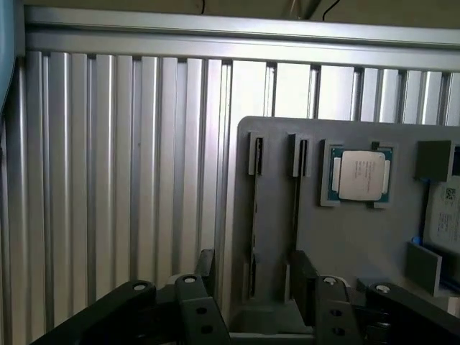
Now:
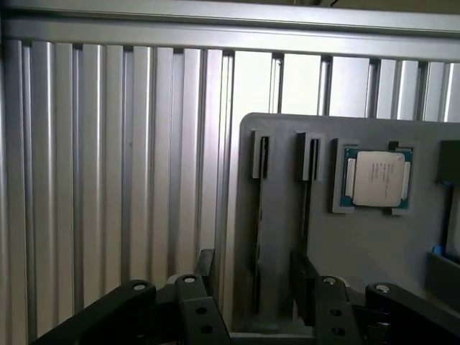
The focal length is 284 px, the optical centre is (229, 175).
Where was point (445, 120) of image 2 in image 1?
[423, 122]
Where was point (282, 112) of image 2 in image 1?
[275, 115]
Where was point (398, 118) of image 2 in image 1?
[380, 120]
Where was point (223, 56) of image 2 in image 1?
[222, 65]
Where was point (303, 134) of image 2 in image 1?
[293, 135]
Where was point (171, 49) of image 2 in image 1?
[175, 59]
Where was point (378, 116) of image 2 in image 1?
[362, 119]
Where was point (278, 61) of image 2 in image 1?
[272, 69]
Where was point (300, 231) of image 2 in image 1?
[292, 223]
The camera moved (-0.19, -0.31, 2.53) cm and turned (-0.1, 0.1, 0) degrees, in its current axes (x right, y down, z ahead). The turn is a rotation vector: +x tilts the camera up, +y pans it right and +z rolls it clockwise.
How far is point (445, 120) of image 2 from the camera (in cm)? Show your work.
Match in image 1: (423, 122)
Lens distortion: small
Corrected for the turn = (423, 122) rotated by (0.1, -0.1, 0) degrees = (422, 122)
Disparity in x = 422 - 445 = -23 px
Pixels from centre = 422 - 229 = 193 px
Depth = (focal length × move right - pixels from centre × move ahead) / disparity = (284 × (-0.19) - 193 × 2.53) / (-23) = (-53.96 - 488.29) / (-23) = -542.25 / (-23) = 23.6 cm
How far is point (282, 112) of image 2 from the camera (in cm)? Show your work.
Match in image 1: (275, 115)
Lens distortion: small
Corrected for the turn = (275, 115) rotated by (0.1, -0.1, 0) degrees = (275, 114)
Disparity in x = 275 - 282 = -7 px, too small to triangulate
Estimated depth ≈ 23.0 cm
